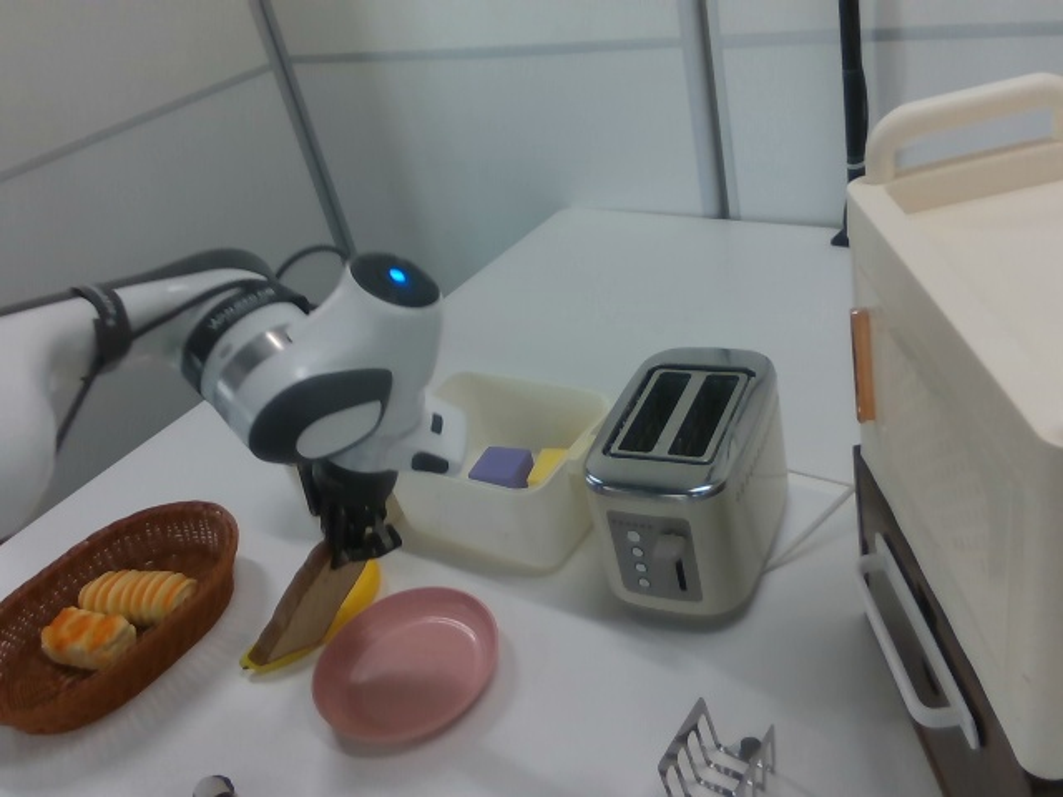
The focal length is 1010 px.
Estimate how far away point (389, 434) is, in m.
0.810
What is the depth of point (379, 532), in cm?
90.2
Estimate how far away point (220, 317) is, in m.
0.721
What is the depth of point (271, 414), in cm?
69.3
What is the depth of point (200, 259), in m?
0.747
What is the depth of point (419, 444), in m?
0.828
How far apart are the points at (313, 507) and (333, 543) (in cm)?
4.4
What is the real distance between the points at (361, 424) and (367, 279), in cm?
10.6
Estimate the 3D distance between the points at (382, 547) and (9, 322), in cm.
37.8
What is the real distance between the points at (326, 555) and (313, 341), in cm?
33.9
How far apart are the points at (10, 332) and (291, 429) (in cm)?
18.4
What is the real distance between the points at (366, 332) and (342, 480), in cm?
18.2
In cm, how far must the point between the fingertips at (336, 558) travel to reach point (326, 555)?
1.2
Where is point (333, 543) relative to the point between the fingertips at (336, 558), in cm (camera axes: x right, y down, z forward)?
-0.1, -1.7, -1.4
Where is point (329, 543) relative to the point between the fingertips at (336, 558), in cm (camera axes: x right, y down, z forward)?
-0.3, -1.7, -1.8
